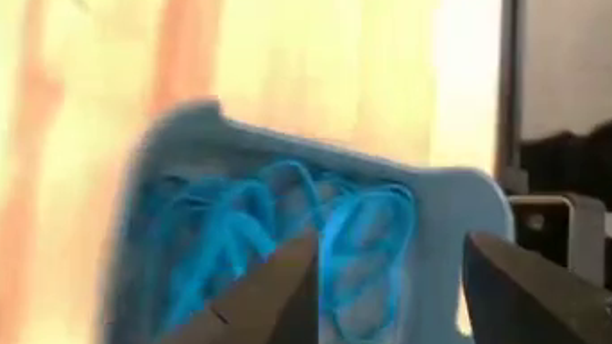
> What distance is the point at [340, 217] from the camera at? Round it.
26 centimetres
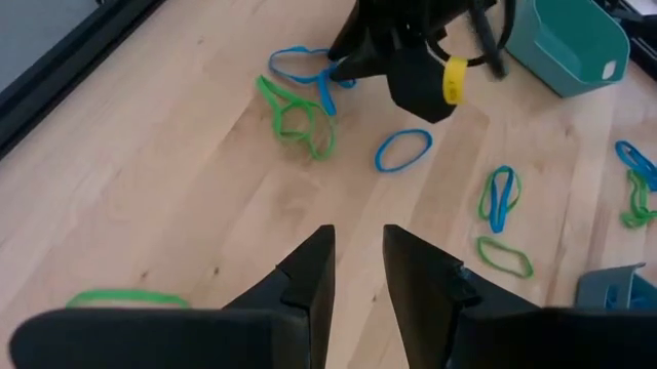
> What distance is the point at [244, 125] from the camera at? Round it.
29 centimetres
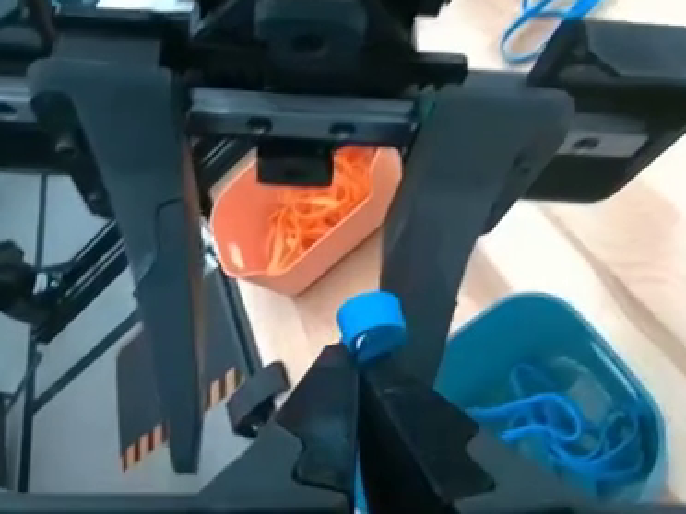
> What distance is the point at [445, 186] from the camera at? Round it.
13 centimetres
